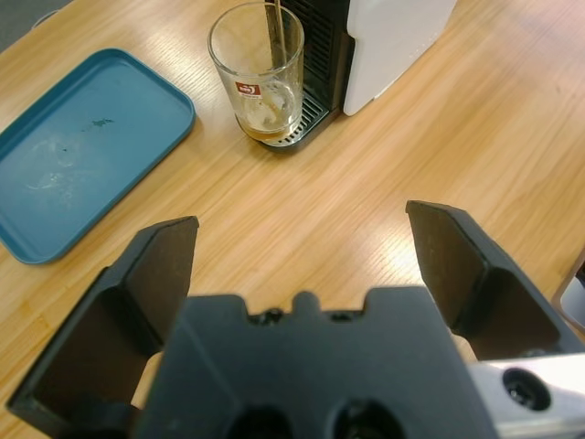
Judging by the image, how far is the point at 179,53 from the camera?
33.4 cm

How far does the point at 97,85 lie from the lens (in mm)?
321

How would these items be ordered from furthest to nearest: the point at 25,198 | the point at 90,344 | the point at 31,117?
the point at 31,117 → the point at 25,198 → the point at 90,344

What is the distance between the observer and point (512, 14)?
35.0cm

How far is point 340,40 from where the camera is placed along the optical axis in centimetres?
20.8

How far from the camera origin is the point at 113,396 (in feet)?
0.229

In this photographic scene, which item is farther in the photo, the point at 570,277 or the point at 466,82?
the point at 466,82

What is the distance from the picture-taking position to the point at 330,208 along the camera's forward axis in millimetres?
282

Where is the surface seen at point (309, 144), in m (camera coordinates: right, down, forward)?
(0.012, -0.102, 0.297)

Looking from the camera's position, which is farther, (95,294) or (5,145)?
(5,145)

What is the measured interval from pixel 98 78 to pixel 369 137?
1.091 feet

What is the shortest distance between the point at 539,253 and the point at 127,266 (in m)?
0.348

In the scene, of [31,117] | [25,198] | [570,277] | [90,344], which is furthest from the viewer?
[31,117]

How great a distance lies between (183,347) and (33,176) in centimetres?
37.3

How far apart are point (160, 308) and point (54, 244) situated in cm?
27.6

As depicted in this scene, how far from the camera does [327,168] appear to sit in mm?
293

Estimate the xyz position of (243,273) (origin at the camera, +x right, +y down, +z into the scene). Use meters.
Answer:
(-0.054, 0.035, 0.266)

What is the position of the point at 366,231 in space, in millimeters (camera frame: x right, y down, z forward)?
(69, -5, 275)

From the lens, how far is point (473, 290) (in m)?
0.076

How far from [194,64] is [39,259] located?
0.275m

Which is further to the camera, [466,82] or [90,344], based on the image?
[466,82]

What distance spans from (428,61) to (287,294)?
0.324 m

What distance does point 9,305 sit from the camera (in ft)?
0.846
